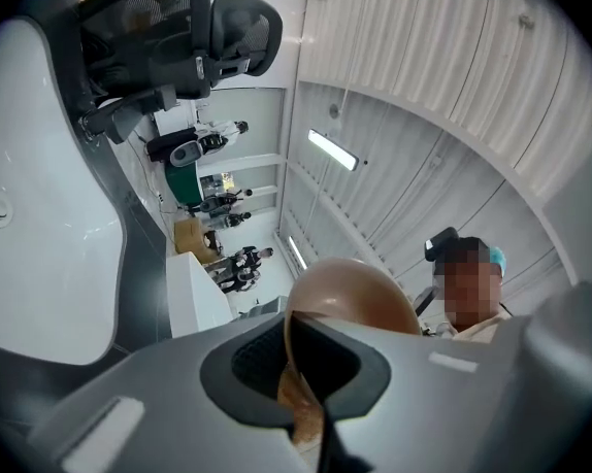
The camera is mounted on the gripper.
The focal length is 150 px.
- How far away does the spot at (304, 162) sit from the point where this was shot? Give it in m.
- 3.37 m
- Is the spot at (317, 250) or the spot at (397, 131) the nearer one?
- the spot at (397, 131)
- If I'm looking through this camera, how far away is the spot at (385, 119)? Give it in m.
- 1.44 m
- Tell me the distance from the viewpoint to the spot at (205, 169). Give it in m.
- 2.98 m
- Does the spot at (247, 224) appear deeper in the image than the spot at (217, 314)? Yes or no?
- yes
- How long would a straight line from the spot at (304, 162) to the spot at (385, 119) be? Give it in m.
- 2.13 m
